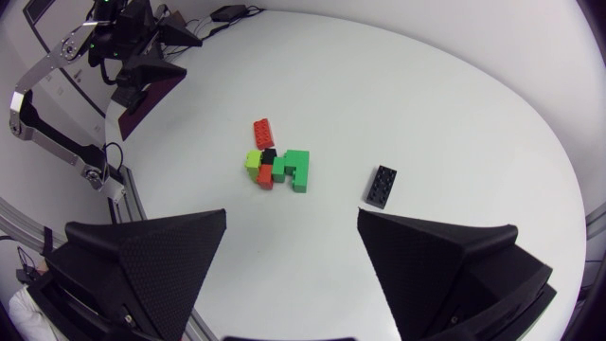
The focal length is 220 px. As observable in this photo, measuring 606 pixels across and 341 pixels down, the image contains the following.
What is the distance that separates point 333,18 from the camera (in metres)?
0.674

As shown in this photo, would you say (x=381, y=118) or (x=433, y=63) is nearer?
(x=381, y=118)

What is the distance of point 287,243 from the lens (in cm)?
31.9

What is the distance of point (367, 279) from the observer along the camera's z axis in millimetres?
262

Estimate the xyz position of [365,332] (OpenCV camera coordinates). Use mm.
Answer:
(100, 243, 220)

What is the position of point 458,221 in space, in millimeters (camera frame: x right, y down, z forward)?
(262, 99, 262)

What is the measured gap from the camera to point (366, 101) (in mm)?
427

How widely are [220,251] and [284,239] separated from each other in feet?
0.391

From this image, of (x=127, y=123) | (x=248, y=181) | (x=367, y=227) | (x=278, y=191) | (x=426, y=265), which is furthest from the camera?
(x=127, y=123)

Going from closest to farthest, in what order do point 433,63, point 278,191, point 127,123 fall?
point 278,191 → point 433,63 → point 127,123

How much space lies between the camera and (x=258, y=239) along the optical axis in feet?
1.093

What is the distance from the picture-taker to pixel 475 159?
0.300 meters

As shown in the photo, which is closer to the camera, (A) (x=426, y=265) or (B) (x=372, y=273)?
(A) (x=426, y=265)

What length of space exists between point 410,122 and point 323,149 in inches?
7.21

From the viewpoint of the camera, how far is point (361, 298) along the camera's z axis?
0.249 metres

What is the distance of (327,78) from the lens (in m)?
0.493

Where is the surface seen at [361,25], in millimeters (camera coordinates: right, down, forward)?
(227, -461, 610)

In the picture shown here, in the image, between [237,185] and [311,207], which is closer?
[311,207]

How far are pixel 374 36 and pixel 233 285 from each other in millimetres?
728

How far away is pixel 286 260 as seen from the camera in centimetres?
30.6

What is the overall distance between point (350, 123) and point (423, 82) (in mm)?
224

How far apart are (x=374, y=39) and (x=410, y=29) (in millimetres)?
137

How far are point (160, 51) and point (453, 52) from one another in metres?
1.164
